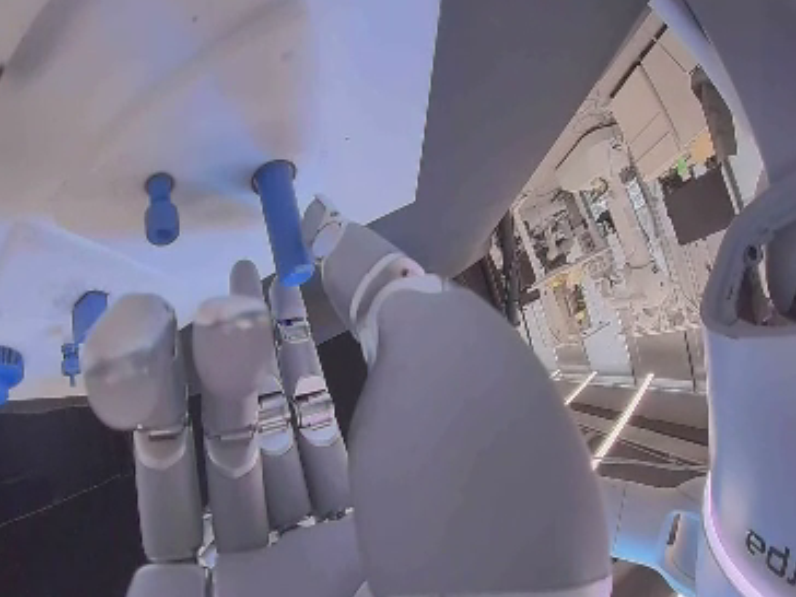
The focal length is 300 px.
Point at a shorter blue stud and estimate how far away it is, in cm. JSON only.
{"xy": [160, 206], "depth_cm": 8.8}
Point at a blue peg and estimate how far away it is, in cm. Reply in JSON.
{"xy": [283, 221], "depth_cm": 11.4}
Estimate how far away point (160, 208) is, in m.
0.088
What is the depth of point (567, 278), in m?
2.607
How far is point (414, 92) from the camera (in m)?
0.121
